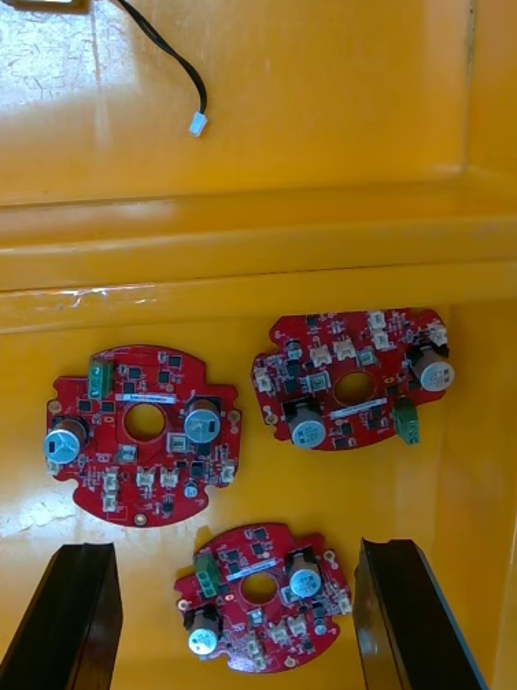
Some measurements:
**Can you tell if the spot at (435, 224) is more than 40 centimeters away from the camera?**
no

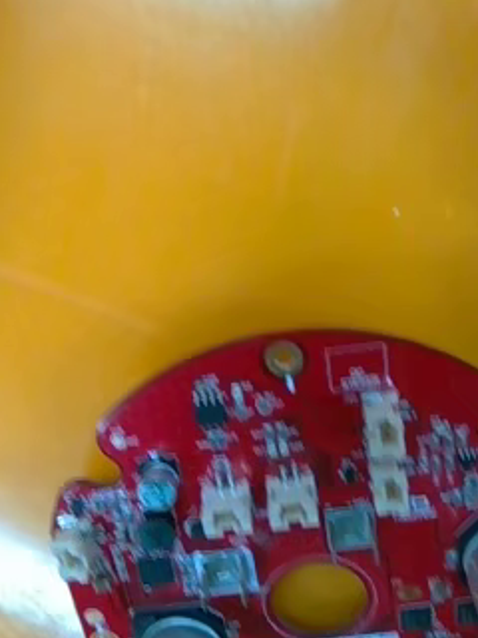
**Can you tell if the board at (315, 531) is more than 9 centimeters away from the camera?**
yes

